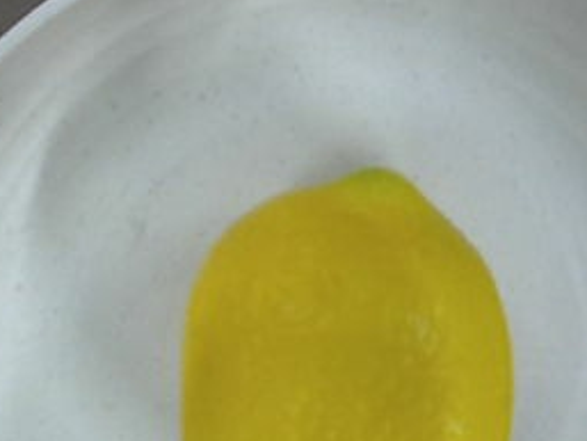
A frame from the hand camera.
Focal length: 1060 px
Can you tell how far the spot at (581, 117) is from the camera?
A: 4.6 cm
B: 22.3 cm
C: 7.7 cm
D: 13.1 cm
B
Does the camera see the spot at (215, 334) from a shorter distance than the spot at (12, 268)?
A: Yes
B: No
A
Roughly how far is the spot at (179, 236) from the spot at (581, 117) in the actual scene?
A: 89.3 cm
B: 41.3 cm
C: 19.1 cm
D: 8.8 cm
D
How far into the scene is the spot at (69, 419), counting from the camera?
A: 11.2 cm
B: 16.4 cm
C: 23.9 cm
C
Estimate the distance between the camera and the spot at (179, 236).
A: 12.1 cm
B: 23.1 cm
B
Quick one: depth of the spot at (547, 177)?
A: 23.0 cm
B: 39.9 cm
A
